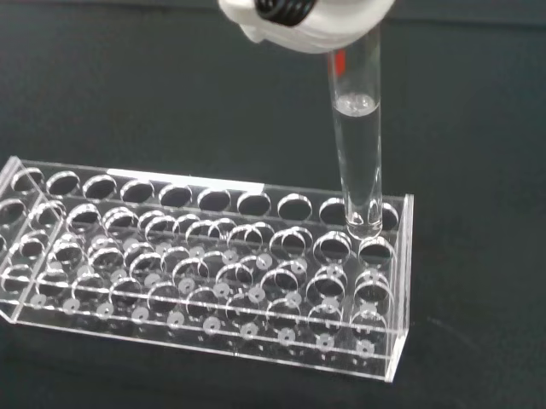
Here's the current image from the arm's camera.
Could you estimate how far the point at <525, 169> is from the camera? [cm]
38.2 cm
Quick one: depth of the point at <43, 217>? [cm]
33.2 cm
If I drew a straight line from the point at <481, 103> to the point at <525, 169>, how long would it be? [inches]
2.8 in
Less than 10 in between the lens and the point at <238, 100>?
no
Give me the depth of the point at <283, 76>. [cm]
45.9 cm
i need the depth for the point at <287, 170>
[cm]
39.7 cm
